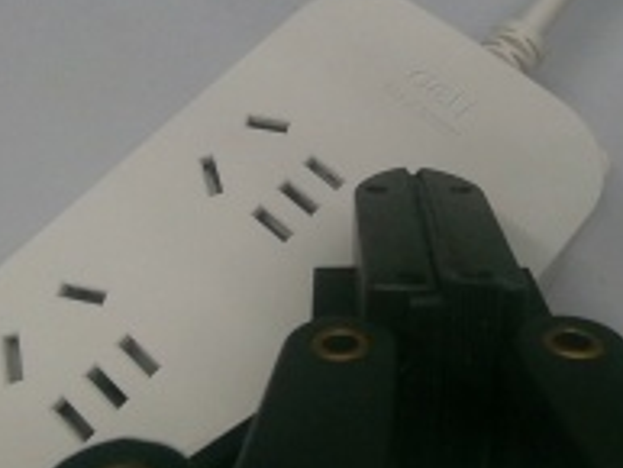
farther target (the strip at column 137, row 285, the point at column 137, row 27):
point at column 137, row 27
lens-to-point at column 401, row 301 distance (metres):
0.074
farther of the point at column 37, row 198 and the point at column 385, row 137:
point at column 37, row 198
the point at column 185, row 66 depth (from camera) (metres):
0.170
